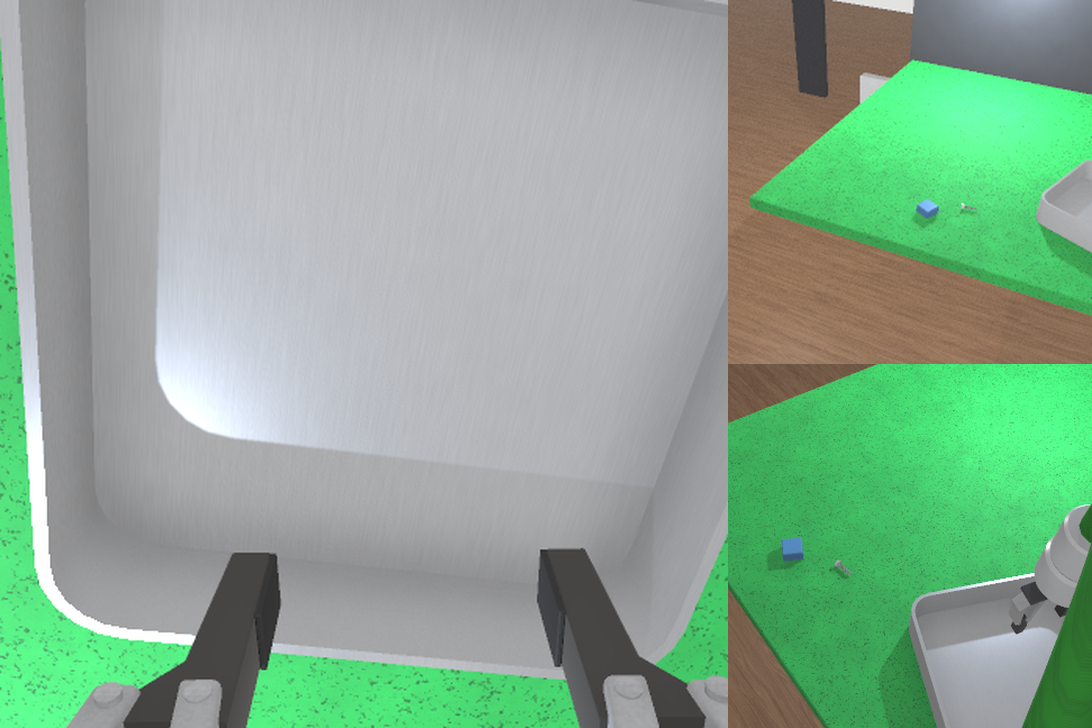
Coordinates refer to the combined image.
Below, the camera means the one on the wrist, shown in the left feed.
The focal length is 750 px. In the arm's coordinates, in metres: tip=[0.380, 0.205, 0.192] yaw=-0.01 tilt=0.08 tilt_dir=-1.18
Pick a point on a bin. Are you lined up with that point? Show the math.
Bin: at (418, 299)
Where the gripper would land: (389, 322)
Error right in the picture ≈ 0.012 m
Error up in the picture ≈ 0.009 m
Picture right, in the arm's axes = (cos(yaw), sin(yaw)) = (cos(-0.01), sin(-0.01)) = (1.000, -0.010)
Picture up, in the arm's axes = (-sin(yaw), cos(yaw)) = (0.010, 1.000)
Move = error right × picture right + error up × picture up = 0.012 × (1.000, -0.010) + 0.009 × (0.010, 1.000) = (0.012, 0.009) m
Goal = tip + move = (0.380, 0.205) + (0.012, 0.009) = (0.392, 0.214) m
Length of the move = √(0.012² + 0.009²) = 0.015 m
Lined up (within 0.02 m)? 0.015 < 0.02, so yes
